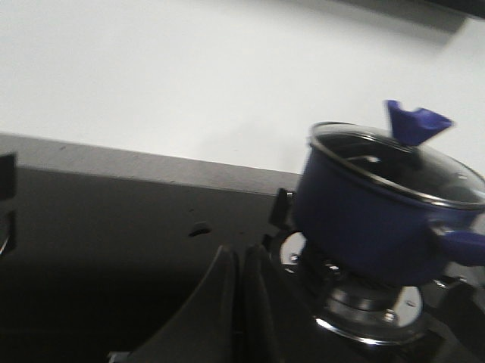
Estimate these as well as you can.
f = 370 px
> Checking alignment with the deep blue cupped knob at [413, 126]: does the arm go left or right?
right
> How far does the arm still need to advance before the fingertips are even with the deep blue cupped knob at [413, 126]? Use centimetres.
20.8 centimetres
